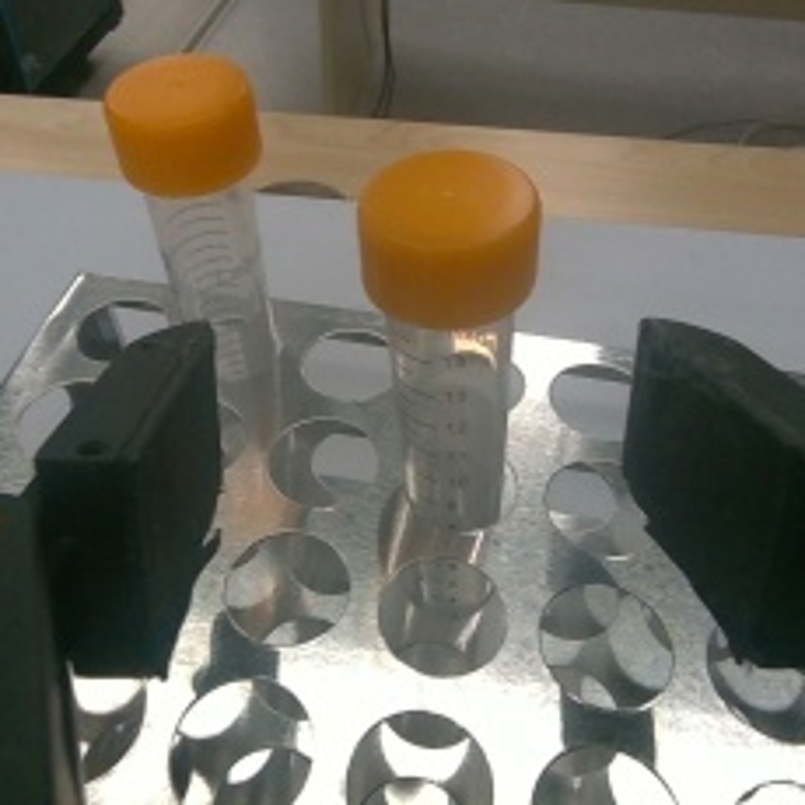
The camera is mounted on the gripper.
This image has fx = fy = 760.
estimated width of the orange cap at pixel x=176, y=103 (centimeters)	2.0
the orange cap at pixel x=176, y=103 distance from viewpoint (centimeters)	10.2
viewer distance to the centrifuge tube at pixel x=449, y=201 (centimeters)	8.5
